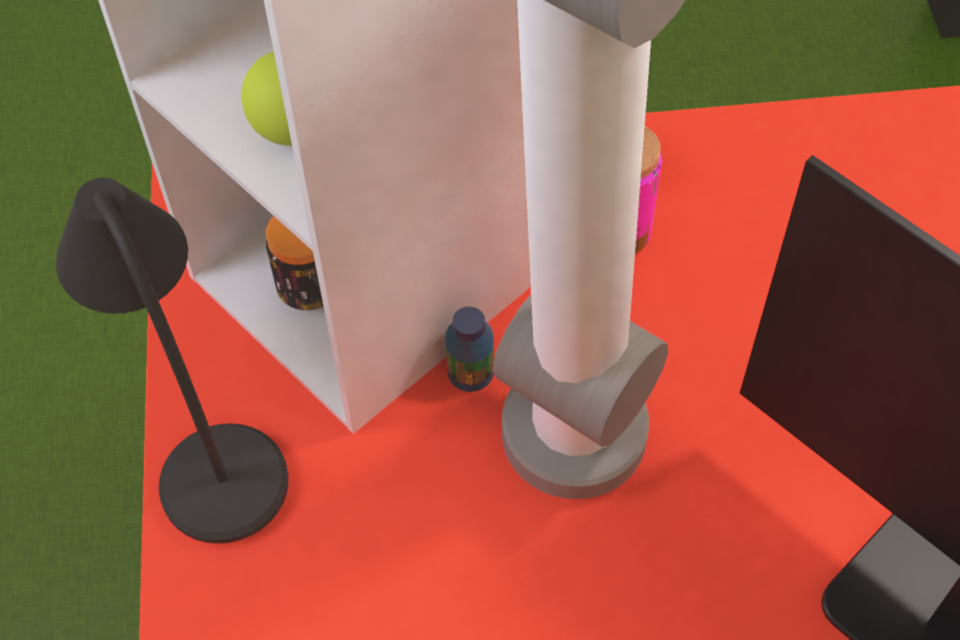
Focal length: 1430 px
Q: Is point (793, 138) farther from the camera than the bottle at (469, 350)?
A: yes
Q: Is point (268, 15) farther from the camera than point (434, 449)?
A: no
Q: Is point (477, 186) farther from the camera than point (269, 326)?
A: no
Q: Is point (217, 202) farther from the camera than point (798, 351)?
A: yes
Q: What is the Euclidean distance between the bottle at (469, 350) and point (793, 138)?
A: 0.5 m
Q: How far is point (477, 186) from point (269, 326)?
A: 0.3 m
Q: distance from point (217, 202) to point (434, 449)?
A: 0.3 m
